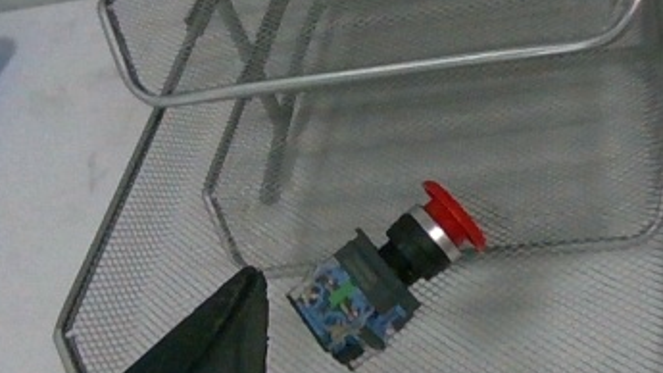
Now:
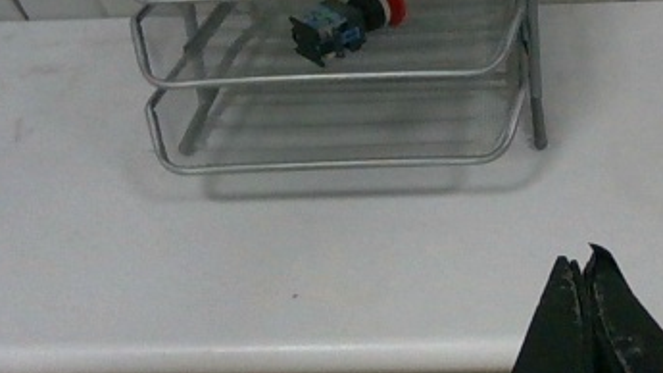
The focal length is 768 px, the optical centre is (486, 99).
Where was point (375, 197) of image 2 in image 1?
[495, 258]
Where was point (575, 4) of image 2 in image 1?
out of view
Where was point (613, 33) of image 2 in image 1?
out of view
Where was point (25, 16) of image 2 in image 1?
out of view
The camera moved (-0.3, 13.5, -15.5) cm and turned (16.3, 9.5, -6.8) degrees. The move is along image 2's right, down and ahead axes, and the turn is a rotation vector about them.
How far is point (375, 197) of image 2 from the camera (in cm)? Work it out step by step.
In image 1: (495, 258)
Lens distortion: small
Corrected for the turn = (495, 258) rotated by (-16.3, -9.5, 6.8) degrees = (324, 504)
Shift in y = 504 - 197 = 307 px
Pixels from centre = 504 - 99 = 405 px
Depth = (focal length * move down - pixels from centre * move ahead) / shift = (768 * 13.5 - 405 * (-15.5)) / 307 = (10368 - (-6277.5)) / 307 = 16645.5 / 307 = 54.2 cm
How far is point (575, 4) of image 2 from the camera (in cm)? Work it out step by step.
In image 1: out of view, so can't triangulate
Estimated depth: about 80.2 cm
